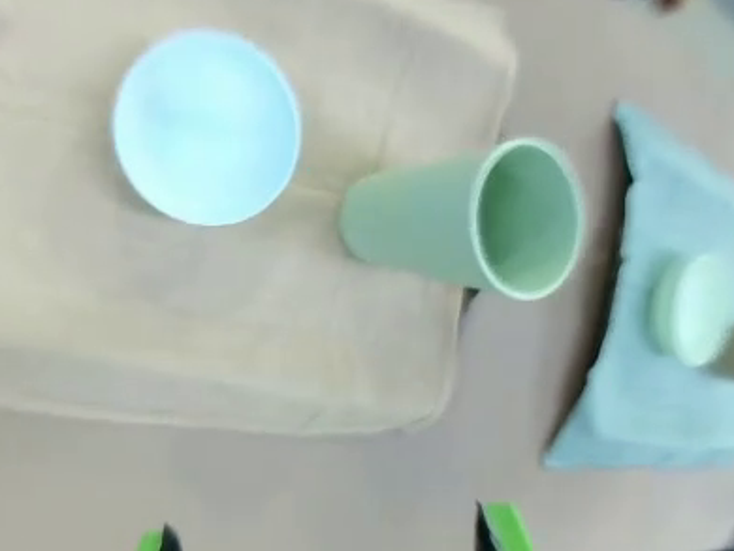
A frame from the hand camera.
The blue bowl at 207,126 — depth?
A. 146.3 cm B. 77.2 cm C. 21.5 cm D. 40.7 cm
D.
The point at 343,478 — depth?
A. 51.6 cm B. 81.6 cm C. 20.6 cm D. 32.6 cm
A.
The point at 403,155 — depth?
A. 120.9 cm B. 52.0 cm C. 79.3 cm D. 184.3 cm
B.
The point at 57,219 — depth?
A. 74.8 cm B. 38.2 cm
B.
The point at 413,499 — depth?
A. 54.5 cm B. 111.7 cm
A.
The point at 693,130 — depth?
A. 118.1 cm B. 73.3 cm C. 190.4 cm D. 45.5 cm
B.
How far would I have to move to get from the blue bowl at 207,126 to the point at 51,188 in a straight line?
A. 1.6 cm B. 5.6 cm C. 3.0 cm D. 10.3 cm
D.
